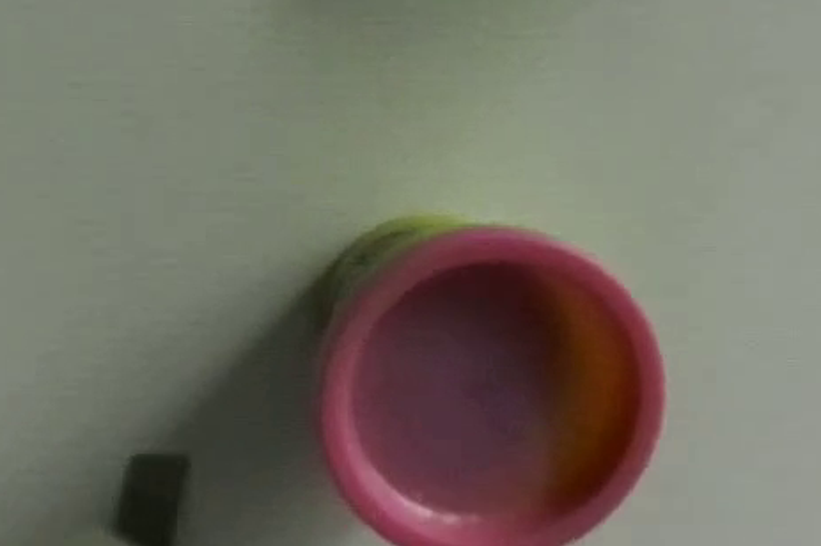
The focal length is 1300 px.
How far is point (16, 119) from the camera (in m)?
0.219
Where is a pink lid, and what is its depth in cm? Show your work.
Position in the image: (492, 358)
Edges: (366, 519), (609, 276)
Size in the image = sqrt((609 - 366)^2 + (519 - 276)^2) = 344 px
True size: about 4.8 cm
Distance from the camera = focal length * true size / size in the image = 1300 * 4.8 / 344 = 18.1 cm
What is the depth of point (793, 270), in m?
0.236
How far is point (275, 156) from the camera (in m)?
0.223
